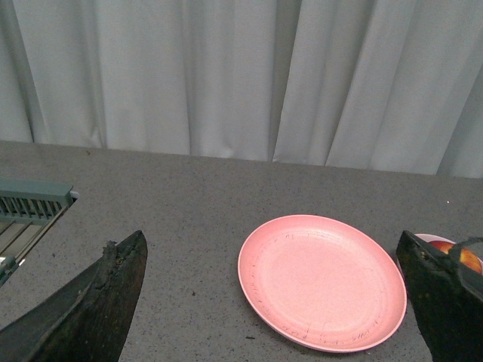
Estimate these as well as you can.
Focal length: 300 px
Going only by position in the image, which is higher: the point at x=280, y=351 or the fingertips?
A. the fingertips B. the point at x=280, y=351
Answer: A
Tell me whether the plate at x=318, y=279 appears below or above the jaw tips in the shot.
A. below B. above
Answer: A
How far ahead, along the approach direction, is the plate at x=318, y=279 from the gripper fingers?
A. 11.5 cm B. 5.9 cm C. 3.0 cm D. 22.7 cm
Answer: D
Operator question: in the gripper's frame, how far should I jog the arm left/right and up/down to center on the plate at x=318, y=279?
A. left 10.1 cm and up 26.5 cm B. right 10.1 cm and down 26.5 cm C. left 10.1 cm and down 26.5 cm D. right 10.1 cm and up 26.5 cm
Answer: B
